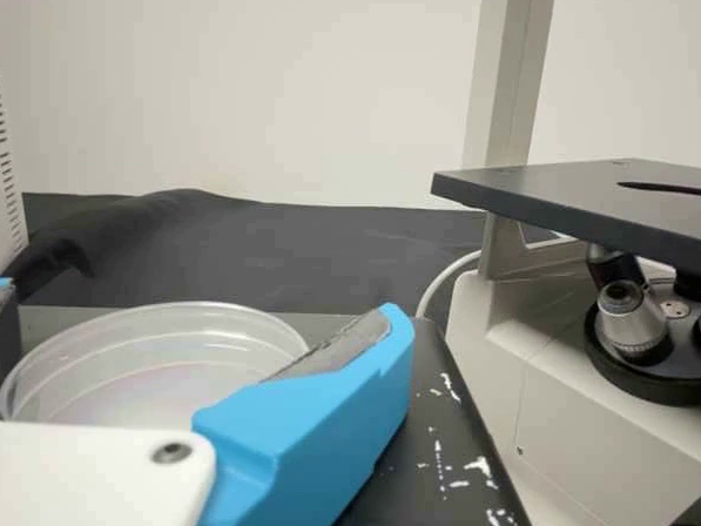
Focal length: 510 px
Q1. Please tell me the depth of the point at x=139, y=136 as seen from the camera.
A1. approx. 36.7 inches

Q2. What's the distance from my viewpoint to the point at x=632, y=139?
A2. approx. 33.3 inches

Q3. Please identify which of the point at x=304, y=53 and the point at x=590, y=408 is nearest the camera.
A3. the point at x=590, y=408

Q4. I want to know how far the point at x=698, y=13 is from the camera.
A4. approx. 29.2 inches

Q5. Find the distance between the point at x=581, y=491 and the camera.
A5. approx. 10.4 inches

Q6. Please tell me the depth of the point at x=588, y=426 as seen from the camera.
A6. approx. 10.0 inches

